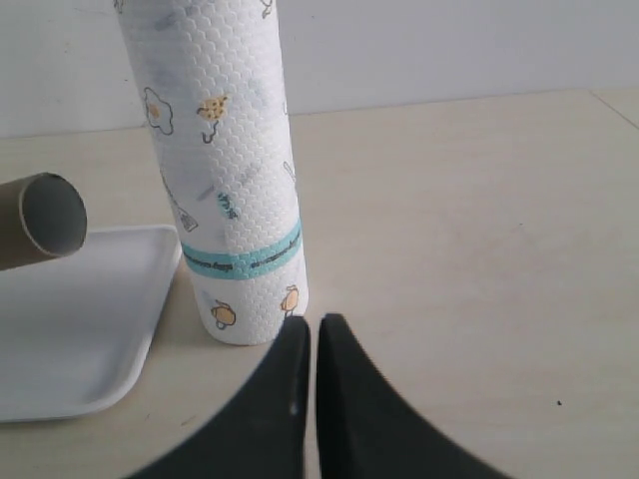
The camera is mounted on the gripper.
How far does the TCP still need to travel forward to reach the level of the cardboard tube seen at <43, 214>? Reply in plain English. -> Along the gripper's pointing direction, the cardboard tube seen at <43, 214> lies ahead of the fingertips by 15.7 centimeters.
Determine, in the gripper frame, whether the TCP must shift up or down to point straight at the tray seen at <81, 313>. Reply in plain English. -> In the gripper's frame, the vertical direction toward the tray seen at <81, 313> is down.
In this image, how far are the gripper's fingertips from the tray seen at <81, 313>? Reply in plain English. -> From the end effector fingertips to the tray seen at <81, 313> it is 32.7 centimeters.
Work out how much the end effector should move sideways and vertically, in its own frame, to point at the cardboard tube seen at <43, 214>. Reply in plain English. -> To line the gripper up with the cardboard tube seen at <43, 214> in its own frame, it should move 14.9 centimeters left and 2.1 centimeters down.
